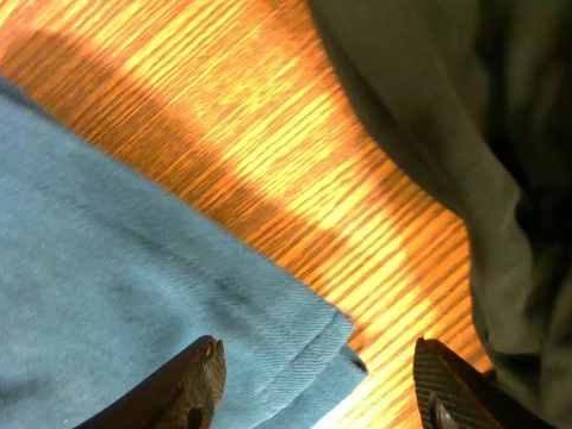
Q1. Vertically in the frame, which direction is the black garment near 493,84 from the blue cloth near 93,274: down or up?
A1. up

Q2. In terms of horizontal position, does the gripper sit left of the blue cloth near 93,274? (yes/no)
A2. no

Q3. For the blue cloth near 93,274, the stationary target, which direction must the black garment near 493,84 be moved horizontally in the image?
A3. left

